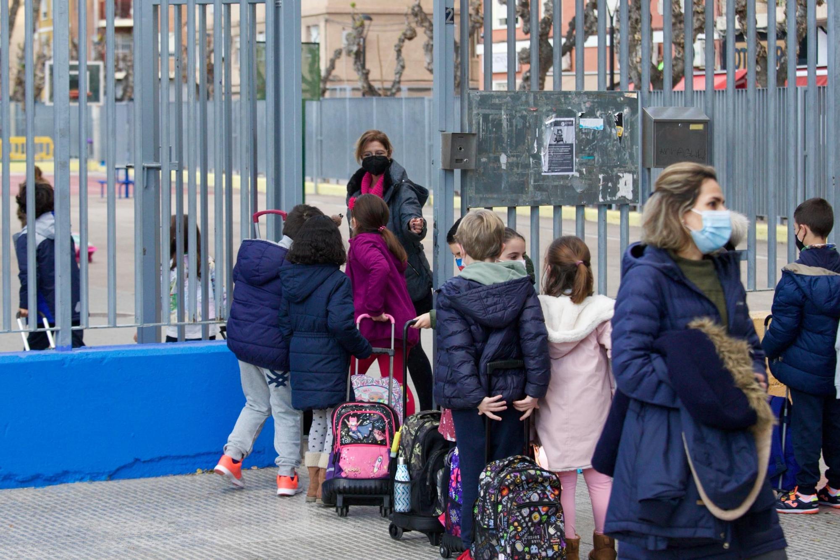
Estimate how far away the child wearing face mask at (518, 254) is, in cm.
966.6
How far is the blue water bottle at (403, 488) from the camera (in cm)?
978.5
